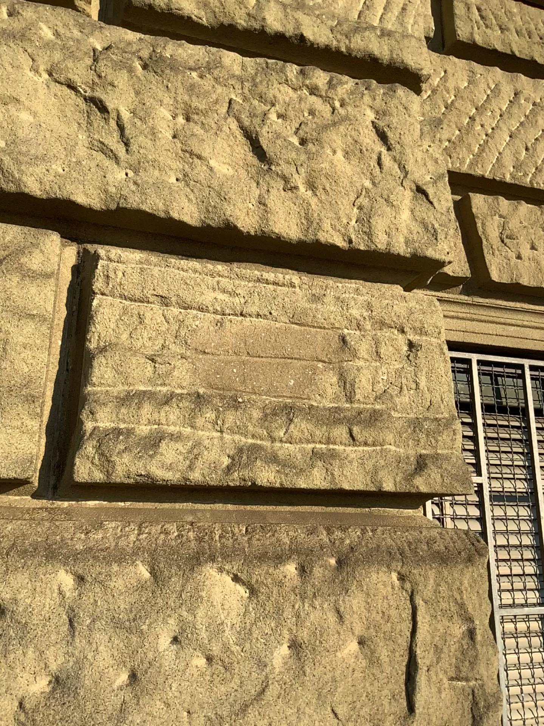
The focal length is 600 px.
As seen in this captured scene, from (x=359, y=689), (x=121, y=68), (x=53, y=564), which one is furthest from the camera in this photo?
(x=121, y=68)

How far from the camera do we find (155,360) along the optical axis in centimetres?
110

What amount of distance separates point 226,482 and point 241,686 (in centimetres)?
32

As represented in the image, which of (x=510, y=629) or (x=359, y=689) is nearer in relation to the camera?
(x=359, y=689)

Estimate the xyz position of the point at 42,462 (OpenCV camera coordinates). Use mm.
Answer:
(-400, 187, 1058)

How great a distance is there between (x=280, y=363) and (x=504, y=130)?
1375 millimetres

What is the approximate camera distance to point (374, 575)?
3.52ft

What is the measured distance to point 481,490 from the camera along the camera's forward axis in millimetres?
1853

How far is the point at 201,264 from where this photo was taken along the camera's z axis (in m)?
1.21

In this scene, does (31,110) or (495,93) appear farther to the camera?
(495,93)

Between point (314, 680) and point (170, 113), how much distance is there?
1096 millimetres

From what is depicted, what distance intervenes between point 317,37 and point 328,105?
0.66 ft

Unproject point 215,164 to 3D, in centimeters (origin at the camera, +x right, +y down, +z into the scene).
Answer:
(-11, -39, 124)

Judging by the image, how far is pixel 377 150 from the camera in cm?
137

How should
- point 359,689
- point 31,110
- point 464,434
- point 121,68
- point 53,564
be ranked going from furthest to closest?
point 464,434
point 121,68
point 31,110
point 359,689
point 53,564

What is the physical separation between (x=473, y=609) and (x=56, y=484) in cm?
80

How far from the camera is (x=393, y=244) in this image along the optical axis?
132 cm

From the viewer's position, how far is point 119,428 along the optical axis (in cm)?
103

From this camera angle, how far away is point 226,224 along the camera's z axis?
3.98ft

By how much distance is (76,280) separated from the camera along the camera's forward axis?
1.17 metres

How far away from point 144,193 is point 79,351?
331 mm

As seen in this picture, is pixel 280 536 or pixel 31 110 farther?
pixel 31 110

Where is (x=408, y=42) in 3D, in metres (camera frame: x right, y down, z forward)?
(0.35, -0.80, 1.54)
